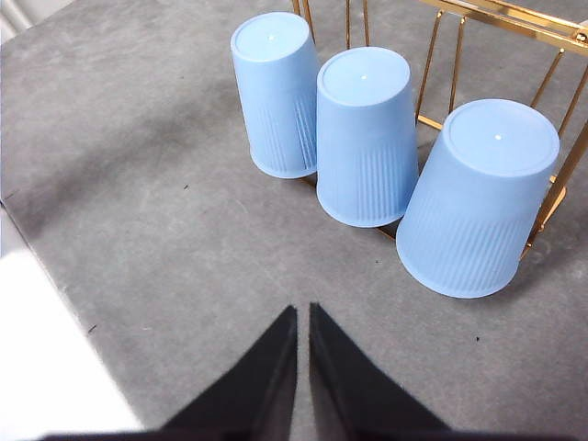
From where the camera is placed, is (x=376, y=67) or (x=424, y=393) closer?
(x=376, y=67)

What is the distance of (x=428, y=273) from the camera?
0.826 ft

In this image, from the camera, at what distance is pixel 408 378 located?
294mm

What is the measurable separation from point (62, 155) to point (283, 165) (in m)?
0.303

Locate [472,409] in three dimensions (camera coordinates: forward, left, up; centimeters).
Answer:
(27.6, -11.4, -12.6)

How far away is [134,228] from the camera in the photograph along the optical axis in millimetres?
412

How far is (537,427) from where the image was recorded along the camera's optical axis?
0.264m

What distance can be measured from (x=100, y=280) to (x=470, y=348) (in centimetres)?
32.1

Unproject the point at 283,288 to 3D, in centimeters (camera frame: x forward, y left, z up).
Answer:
(34.7, 1.5, -5.9)

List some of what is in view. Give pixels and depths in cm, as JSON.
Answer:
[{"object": "gold rack", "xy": [501, 14], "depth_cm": 22.8}]

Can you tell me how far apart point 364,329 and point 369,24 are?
0.383 m

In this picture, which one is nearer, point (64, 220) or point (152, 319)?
point (152, 319)

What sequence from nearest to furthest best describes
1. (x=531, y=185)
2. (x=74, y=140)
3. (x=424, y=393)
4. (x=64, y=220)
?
(x=531, y=185) < (x=424, y=393) < (x=64, y=220) < (x=74, y=140)

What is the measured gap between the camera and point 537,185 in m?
0.184

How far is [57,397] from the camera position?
333 millimetres

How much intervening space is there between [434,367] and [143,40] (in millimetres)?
563

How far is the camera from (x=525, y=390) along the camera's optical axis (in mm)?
277

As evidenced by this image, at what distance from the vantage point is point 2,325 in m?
0.380
